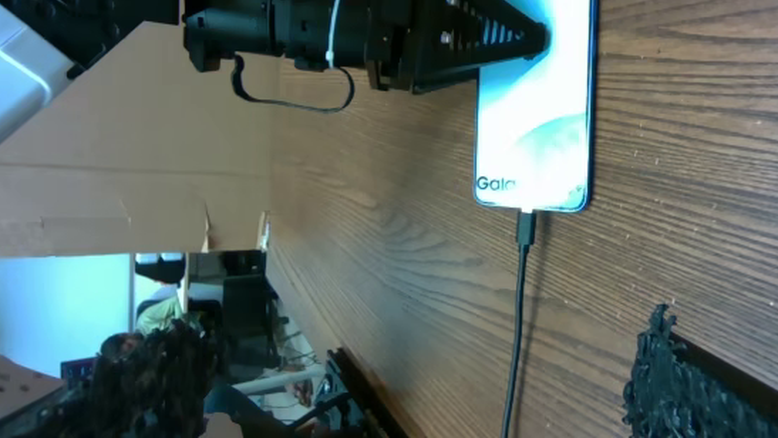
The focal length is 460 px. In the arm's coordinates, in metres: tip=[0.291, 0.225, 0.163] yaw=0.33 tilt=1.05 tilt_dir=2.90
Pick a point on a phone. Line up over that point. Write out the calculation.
Phone: pixel (534, 120)
Spot straight below the gripper: (772, 279)
Gap right in the picture ~ -0.124 m
Gap up in the picture ~ 0.086 m
Picture right, in the arm's axes = (cos(yaw), sin(yaw)) = (cos(0.33), sin(0.33)) = (0.946, 0.324)
Picture up, in the arm's axes = (-sin(yaw), cos(yaw)) = (-0.324, 0.946)
Move = gap right * picture right + gap up * picture up = -0.124 * (0.946, 0.324) + 0.086 * (-0.324, 0.946) = (-0.145, 0.041) m
New position = tip + move = (0.291, 0.225) + (-0.145, 0.041) = (0.146, 0.266) m
Distance to move = sqrt((-0.145)**2 + 0.041**2) = 0.151 m
Already lined up (within 0.02 m)? 0.151 >= 0.02, so no
